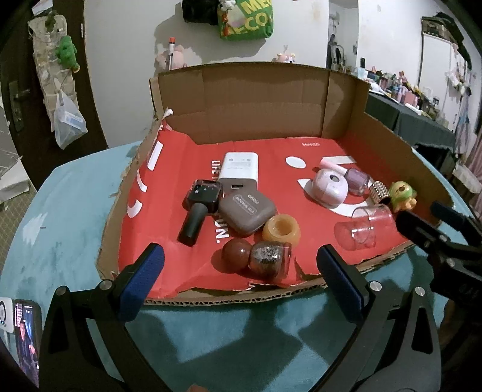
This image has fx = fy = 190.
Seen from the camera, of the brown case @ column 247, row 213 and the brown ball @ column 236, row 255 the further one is the brown case.
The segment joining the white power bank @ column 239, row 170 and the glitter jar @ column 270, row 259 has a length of 112 mm.
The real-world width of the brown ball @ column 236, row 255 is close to 22 mm.
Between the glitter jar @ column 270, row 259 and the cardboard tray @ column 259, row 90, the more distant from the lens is the cardboard tray.
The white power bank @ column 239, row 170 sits 211 mm from the camera.
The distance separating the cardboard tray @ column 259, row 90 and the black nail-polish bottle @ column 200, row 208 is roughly 206 mm.
